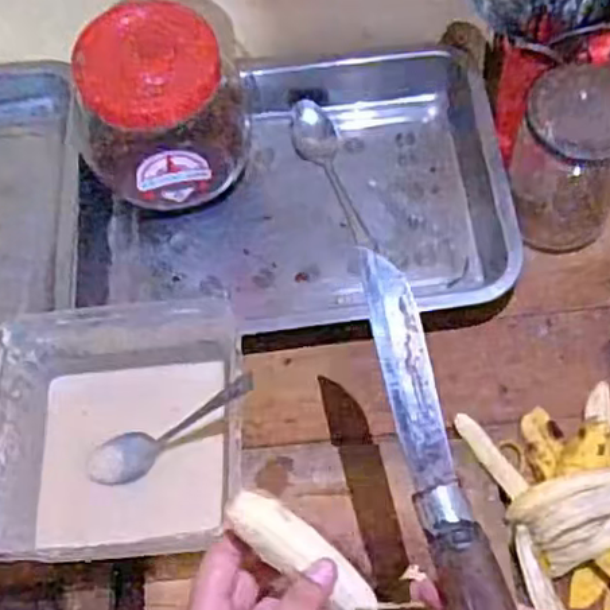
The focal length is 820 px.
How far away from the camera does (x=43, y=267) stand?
67.1cm

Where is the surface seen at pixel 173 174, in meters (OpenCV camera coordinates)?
(-0.101, -0.099, 0.638)

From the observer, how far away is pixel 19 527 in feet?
1.772

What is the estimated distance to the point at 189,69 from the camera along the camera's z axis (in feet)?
2.019

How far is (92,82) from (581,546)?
46.9cm

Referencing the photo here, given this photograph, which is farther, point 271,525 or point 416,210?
point 416,210

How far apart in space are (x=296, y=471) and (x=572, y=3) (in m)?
0.398

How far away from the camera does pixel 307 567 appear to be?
39.9cm

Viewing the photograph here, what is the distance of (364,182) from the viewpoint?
702mm

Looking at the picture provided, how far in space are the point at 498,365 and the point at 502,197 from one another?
12.9 centimetres

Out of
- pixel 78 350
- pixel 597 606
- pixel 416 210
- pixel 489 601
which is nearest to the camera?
pixel 489 601

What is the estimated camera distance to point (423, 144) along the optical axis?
0.714 meters

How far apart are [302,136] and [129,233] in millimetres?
166

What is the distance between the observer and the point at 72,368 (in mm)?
606

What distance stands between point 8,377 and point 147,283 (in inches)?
5.91

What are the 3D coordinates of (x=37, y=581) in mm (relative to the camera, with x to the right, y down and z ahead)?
(-179, 184, 543)

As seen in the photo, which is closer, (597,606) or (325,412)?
(597,606)

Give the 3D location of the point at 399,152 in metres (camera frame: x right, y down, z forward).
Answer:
(0.081, -0.131, 0.714)

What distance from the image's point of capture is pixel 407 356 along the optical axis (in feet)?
1.352

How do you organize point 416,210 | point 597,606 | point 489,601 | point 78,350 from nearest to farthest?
1. point 489,601
2. point 597,606
3. point 78,350
4. point 416,210

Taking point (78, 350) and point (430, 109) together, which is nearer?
point (78, 350)

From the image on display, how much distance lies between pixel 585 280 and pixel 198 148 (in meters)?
0.320

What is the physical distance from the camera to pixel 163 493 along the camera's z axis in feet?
1.863
